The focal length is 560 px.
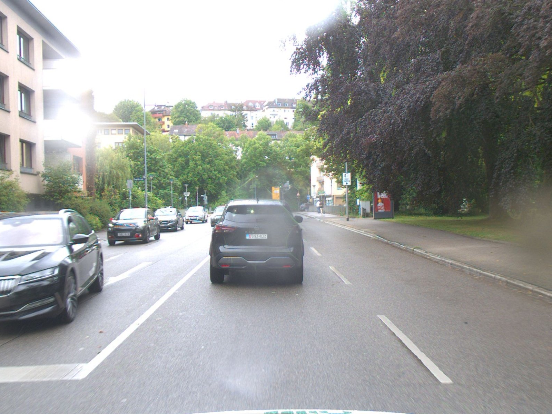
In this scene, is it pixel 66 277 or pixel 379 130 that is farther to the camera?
pixel 379 130

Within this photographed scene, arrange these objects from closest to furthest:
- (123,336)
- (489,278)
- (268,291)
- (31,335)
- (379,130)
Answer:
(123,336) < (31,335) < (268,291) < (489,278) < (379,130)

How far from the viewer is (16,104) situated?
28.0 m

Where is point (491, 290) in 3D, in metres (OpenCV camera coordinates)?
(3.93, 1.45, 10.13)

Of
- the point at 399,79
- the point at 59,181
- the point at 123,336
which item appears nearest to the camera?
the point at 123,336

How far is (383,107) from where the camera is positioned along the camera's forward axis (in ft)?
78.6

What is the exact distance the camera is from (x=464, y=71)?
17.5 metres

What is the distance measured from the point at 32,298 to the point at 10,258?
563 millimetres

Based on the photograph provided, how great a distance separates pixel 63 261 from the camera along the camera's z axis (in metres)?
7.51

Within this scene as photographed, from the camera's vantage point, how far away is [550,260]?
516 inches

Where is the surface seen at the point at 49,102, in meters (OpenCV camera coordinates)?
(-14.52, -6.34, 35.74)

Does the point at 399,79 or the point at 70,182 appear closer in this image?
the point at 399,79

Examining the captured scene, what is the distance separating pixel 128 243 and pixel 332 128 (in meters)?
12.8

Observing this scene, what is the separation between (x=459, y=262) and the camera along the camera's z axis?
14.3 metres

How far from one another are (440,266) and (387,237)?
923 cm

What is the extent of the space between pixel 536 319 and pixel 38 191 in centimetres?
2856

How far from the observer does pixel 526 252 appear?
15.2m

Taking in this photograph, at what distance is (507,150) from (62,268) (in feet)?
57.4

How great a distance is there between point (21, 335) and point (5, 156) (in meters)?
22.7

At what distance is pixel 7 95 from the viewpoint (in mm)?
27272

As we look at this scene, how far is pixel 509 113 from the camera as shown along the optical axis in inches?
991

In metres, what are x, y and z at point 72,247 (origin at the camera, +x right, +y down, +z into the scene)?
(-2.89, 0.56, 7.95)

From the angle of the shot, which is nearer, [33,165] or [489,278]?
[489,278]
